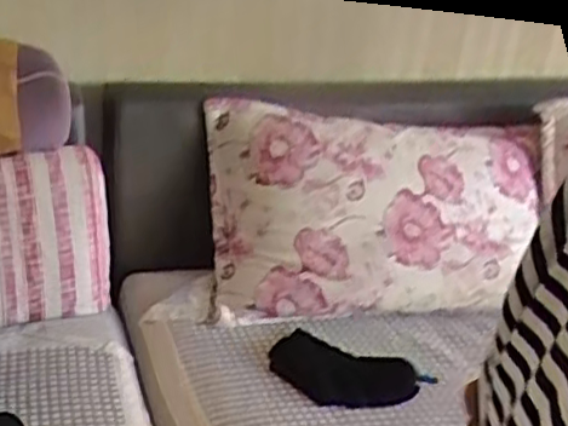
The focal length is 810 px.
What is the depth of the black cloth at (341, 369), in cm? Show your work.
Edge pixels: (267, 353), (415, 395)
Physical size ≈ 30.9 cm
Size in the image = √((415 − 267)² + (395 − 353)²) = 154 px
Depth = focal length × physical size / size in the image = 810 × 30.9 / 154 = 162.5 cm
